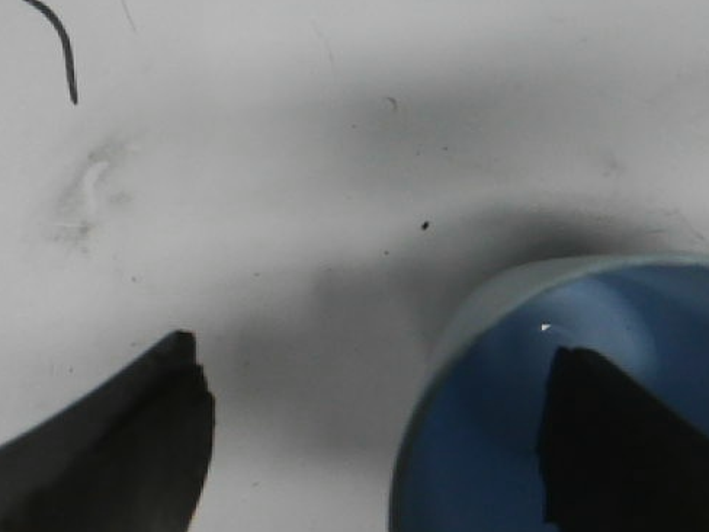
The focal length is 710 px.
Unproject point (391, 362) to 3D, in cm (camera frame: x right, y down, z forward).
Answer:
(0.9, 2.5, 18.3)

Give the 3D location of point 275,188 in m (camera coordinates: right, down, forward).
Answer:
(-0.020, -0.020, 0.181)

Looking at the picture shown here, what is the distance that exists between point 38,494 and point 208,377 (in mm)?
114

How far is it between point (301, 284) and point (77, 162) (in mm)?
64

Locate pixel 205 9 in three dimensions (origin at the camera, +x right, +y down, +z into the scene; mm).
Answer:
(-37, -64, 179)

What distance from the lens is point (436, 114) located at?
6.96 inches

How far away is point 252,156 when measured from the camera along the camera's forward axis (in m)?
0.181

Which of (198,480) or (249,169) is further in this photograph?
(249,169)

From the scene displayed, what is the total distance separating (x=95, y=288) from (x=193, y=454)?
3.57 inches

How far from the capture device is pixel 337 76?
17.8cm

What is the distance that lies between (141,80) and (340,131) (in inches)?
2.04

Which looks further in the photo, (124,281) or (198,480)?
(124,281)

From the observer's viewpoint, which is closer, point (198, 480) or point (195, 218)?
point (198, 480)

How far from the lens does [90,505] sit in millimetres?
81

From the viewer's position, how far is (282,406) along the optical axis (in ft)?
0.609

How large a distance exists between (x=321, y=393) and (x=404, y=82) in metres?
0.082

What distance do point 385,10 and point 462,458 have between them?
11.1cm

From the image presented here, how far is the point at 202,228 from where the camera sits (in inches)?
7.21

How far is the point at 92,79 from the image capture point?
0.182 meters

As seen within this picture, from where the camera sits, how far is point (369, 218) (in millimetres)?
180

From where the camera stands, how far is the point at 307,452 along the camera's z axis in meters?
0.186
